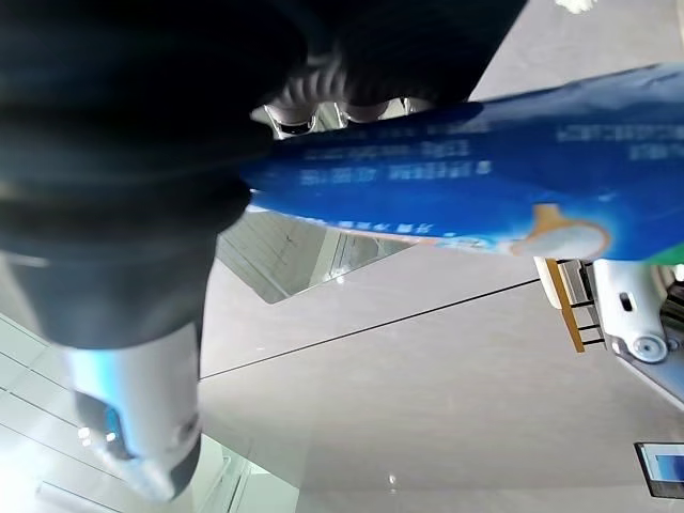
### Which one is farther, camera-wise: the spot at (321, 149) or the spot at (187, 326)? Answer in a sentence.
The spot at (321, 149) is the farther one.

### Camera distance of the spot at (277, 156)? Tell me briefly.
Close to 9.3 cm.

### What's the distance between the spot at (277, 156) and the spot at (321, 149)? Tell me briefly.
Best guess: 1.4 cm.

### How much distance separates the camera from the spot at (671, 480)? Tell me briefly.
81.3 cm or so.

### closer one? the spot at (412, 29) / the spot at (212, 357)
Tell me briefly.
Should be the spot at (412, 29).

